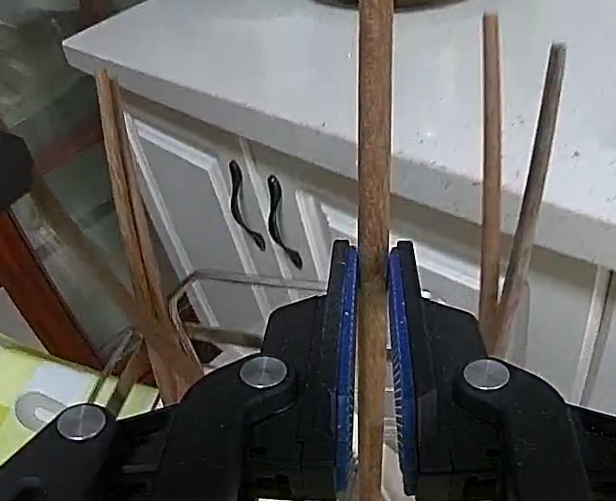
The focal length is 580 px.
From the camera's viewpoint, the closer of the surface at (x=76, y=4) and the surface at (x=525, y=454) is the surface at (x=525, y=454).
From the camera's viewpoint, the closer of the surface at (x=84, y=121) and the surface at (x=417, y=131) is the surface at (x=417, y=131).
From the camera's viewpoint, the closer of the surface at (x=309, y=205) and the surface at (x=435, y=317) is the surface at (x=435, y=317).
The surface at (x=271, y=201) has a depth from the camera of 617 mm.
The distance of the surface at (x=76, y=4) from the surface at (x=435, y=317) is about 1024 mm.
